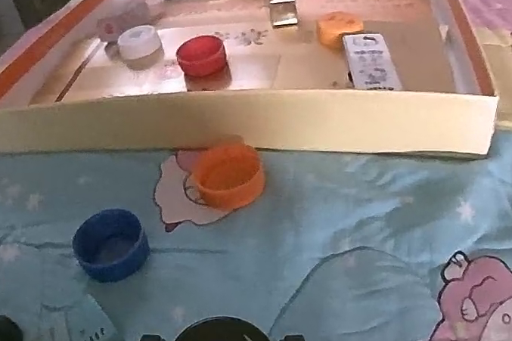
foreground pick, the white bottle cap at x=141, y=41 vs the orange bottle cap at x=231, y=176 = The orange bottle cap
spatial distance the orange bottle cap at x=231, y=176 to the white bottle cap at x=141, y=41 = 158mm
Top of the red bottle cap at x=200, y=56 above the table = 16mm
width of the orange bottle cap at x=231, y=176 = 29mm
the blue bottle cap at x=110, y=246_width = 30mm
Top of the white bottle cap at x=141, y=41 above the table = 17mm
